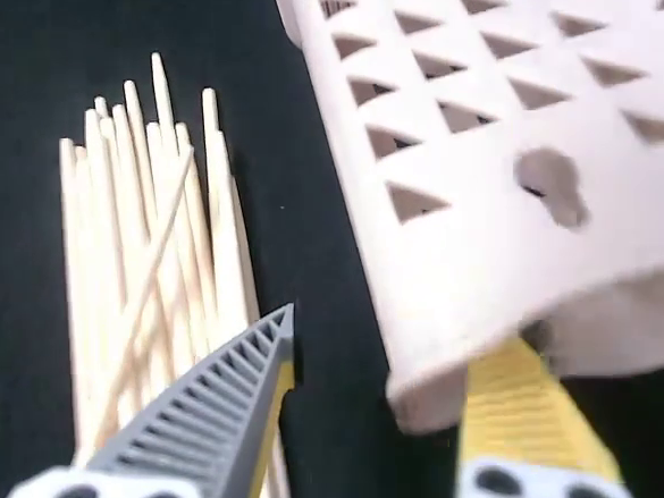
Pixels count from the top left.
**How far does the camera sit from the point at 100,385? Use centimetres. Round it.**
16 centimetres.

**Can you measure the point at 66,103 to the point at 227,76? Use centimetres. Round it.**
8 centimetres.

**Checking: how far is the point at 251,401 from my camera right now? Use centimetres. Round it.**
10 centimetres.

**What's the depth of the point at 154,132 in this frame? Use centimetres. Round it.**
21 centimetres.

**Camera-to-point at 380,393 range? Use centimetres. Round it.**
15 centimetres.

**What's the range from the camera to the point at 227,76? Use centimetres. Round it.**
23 centimetres.

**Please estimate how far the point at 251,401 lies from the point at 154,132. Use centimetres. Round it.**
15 centimetres.

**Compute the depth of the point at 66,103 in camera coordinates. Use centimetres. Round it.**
24 centimetres.

